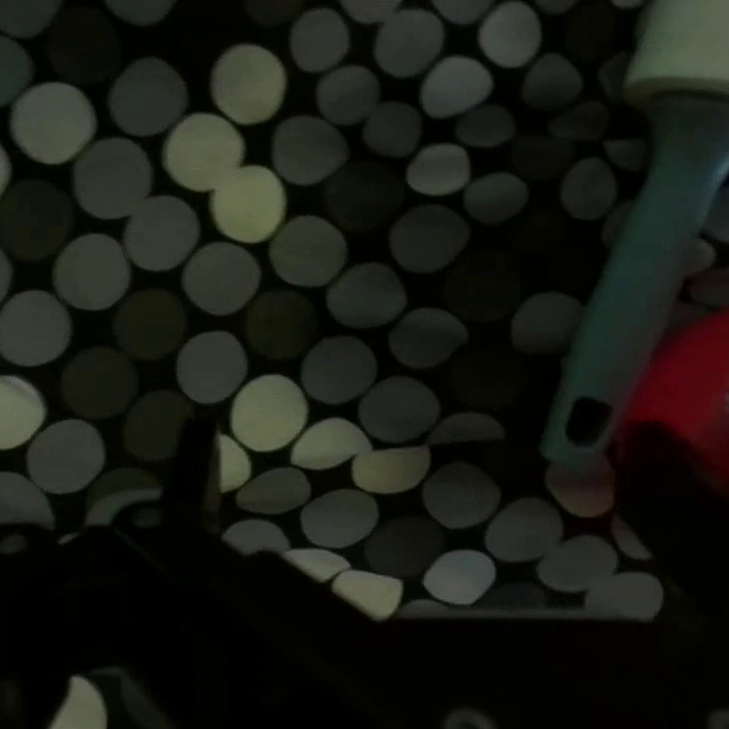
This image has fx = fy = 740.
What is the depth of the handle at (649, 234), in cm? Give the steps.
Real size ≈ 12.9 cm
Endpoints: (545, 434), (720, 98)
Size in pixels = √((720 - 545)² + (434 - 98)²) = 379 px
Distance from the camera = focal length · real size / size in pixels = 740 · 12.9 / 379 = 25.2 cm
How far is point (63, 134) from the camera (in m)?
0.28
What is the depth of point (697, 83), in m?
0.24
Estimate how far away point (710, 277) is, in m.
0.28
